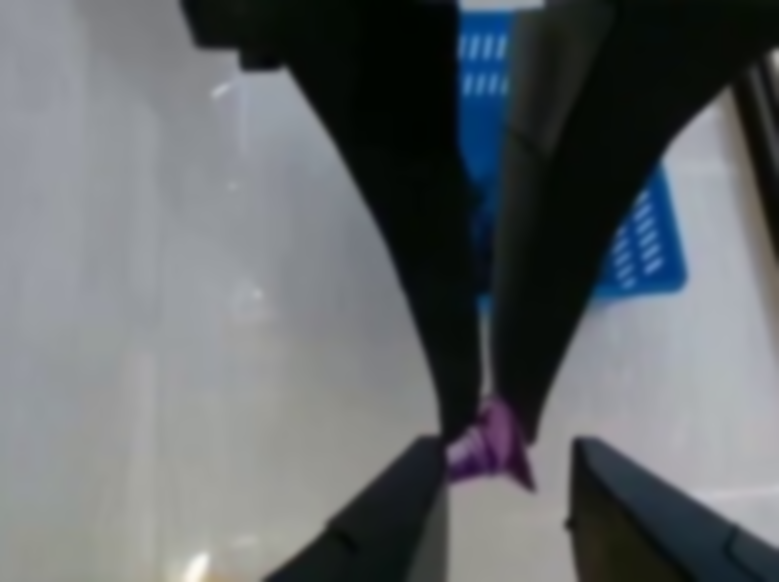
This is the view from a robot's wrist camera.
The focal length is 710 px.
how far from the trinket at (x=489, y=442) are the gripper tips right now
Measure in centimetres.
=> around 1.5 centimetres
